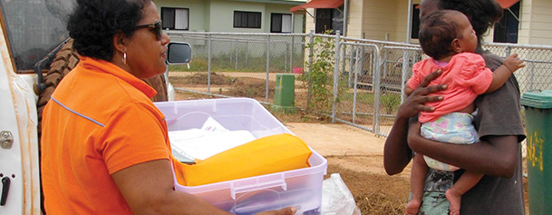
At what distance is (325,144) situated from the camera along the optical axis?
393 inches

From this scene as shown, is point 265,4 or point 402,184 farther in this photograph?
point 265,4

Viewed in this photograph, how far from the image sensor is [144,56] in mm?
2111

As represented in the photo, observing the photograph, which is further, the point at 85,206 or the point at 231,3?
the point at 231,3

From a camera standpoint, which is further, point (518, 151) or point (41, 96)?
point (41, 96)

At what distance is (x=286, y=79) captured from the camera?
44.3 feet

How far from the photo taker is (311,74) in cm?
1285

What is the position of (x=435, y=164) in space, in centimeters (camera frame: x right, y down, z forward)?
(56, 20, 227)

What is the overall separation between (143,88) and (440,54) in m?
1.04

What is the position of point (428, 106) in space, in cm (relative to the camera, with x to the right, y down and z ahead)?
(53, 0, 227)

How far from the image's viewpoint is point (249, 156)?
227cm

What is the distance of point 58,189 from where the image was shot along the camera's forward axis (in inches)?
81.7

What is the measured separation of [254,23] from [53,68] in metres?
27.6

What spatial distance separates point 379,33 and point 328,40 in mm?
7301

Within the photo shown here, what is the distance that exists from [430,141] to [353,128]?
9.73m

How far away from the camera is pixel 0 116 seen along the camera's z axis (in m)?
3.04

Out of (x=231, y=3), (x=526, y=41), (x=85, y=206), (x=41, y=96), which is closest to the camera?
(x=85, y=206)

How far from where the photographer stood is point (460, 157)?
2132 mm

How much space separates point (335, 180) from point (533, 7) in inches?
548

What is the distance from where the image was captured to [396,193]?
686 centimetres

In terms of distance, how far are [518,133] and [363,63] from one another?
10426mm

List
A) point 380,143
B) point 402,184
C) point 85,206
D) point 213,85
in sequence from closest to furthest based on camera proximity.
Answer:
point 85,206, point 402,184, point 380,143, point 213,85

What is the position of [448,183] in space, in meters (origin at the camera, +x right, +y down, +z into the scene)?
(0.61, 0.27, 2.28)
